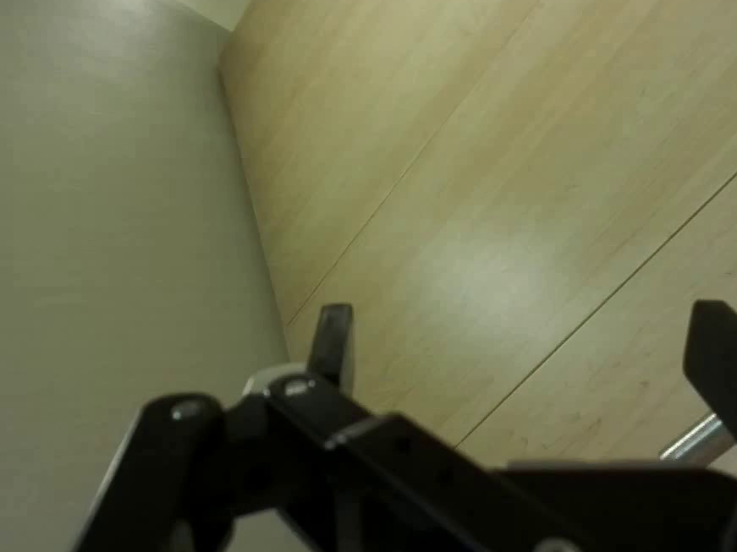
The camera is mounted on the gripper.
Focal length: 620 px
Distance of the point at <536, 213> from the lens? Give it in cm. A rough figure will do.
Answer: 71
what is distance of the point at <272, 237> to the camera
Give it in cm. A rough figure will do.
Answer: 128
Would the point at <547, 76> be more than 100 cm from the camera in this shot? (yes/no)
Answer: No.
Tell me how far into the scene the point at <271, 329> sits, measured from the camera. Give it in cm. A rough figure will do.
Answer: 114
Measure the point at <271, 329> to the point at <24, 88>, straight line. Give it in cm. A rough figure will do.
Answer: 64
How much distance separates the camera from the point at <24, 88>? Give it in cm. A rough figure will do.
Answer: 119
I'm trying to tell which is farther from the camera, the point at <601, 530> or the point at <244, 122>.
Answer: point at <244, 122>
